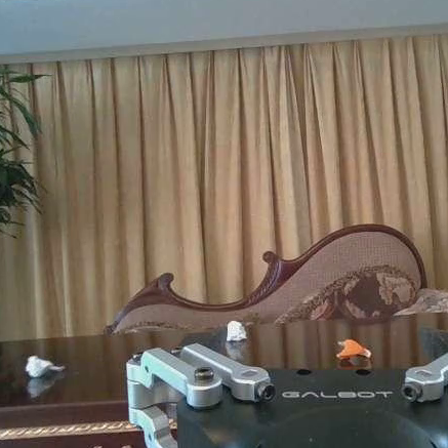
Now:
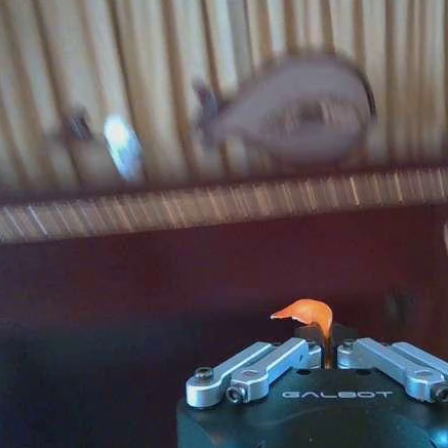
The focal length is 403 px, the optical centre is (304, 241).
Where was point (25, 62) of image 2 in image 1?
[126, 233]
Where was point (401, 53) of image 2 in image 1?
[444, 221]
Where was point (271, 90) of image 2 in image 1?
[331, 259]
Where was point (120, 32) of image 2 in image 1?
[204, 209]
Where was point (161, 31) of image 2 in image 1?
[237, 208]
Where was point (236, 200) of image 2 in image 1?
hidden
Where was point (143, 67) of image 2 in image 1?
[219, 235]
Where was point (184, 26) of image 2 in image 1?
[256, 204]
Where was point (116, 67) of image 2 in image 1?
[197, 236]
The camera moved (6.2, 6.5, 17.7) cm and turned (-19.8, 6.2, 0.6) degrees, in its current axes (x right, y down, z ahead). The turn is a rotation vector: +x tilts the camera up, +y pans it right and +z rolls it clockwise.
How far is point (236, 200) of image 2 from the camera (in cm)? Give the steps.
Match in image 1: hidden, so can't triangulate
Estimated depth ≈ 39.4 cm
